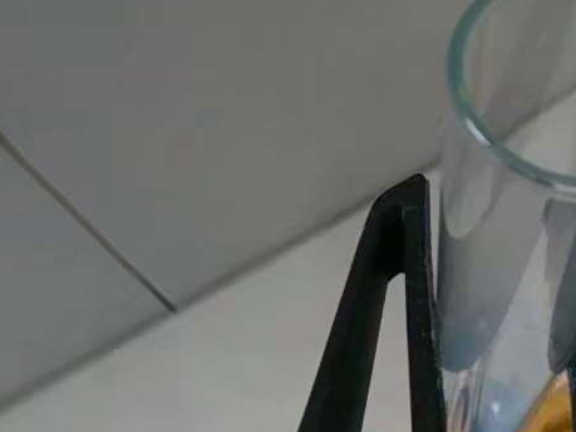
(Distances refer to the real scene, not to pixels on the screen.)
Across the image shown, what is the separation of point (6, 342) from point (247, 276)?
4.98 inches

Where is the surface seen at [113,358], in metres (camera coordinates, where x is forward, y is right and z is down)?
(0.467, -0.093, 0.079)

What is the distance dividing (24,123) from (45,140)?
0.012m

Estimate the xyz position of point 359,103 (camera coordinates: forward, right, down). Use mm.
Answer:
(411, 38, -57)

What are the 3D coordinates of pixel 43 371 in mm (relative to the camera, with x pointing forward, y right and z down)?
(470, -130, 85)

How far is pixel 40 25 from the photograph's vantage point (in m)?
0.331

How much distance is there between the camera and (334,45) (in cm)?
38.3

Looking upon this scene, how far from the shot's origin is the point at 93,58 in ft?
1.142

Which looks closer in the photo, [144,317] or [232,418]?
[232,418]

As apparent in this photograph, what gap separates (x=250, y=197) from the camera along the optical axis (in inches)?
17.03

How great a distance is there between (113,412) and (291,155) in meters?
0.167

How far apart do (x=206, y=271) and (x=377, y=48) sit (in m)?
0.157

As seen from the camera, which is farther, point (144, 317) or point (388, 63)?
point (144, 317)

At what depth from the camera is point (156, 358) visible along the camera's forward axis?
457 mm

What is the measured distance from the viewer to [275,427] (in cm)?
41.0

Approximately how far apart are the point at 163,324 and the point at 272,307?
2.52 inches

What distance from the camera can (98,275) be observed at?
43.3cm

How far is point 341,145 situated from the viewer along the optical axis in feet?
1.406

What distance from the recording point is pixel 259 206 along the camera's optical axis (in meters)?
0.439

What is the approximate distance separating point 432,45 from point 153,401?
0.235 meters
